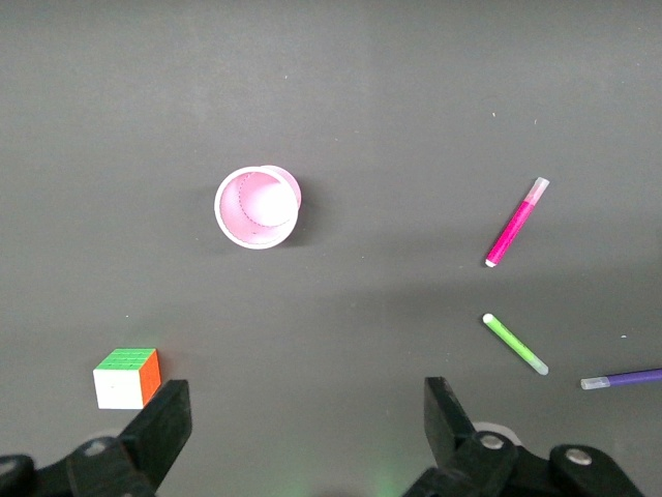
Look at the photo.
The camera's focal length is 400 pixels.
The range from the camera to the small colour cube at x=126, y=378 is 534mm.
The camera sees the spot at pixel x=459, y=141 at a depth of 512mm.
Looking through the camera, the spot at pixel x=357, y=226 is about 541mm away.
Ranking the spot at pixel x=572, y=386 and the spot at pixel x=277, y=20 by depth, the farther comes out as the spot at pixel x=572, y=386.
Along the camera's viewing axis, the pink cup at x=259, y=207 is 529mm out.
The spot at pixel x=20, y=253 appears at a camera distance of 547mm.
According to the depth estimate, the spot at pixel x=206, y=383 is 603mm from the camera.
